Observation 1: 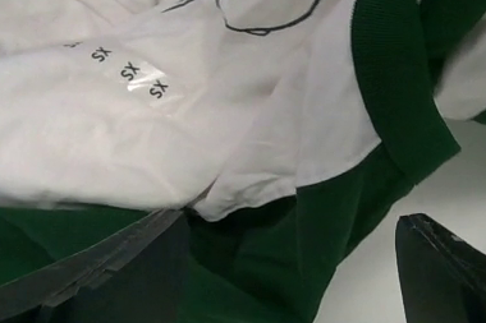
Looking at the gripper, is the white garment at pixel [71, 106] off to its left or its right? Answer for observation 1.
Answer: left
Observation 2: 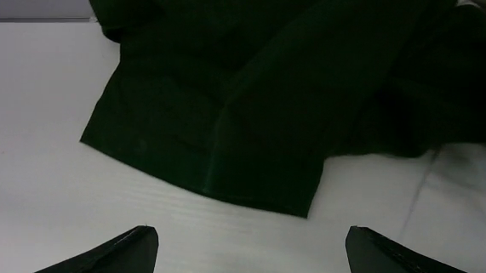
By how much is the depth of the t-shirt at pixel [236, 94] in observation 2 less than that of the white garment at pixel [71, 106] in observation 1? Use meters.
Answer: 0.075 metres
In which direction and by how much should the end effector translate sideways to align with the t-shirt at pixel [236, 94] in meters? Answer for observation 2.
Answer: left: 0.008 metres
